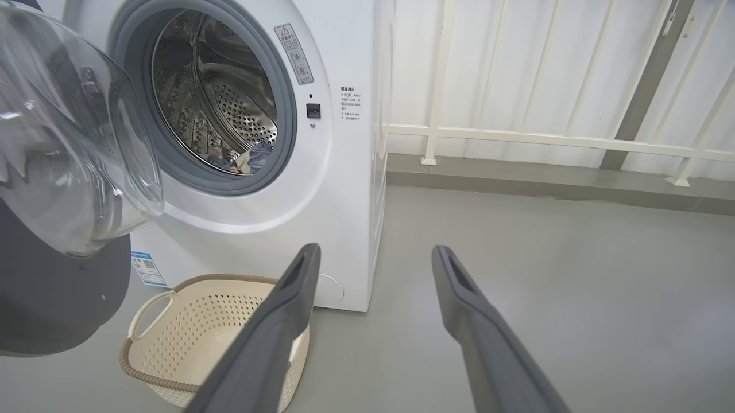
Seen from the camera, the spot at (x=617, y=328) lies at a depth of 66 cm.
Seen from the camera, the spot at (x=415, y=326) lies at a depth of 67 cm.
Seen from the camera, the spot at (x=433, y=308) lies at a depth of 72 cm.
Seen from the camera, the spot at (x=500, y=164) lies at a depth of 140 cm.
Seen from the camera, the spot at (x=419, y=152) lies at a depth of 147 cm.
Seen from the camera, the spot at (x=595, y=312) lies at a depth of 71 cm.
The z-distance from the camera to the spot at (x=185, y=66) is 72 cm.
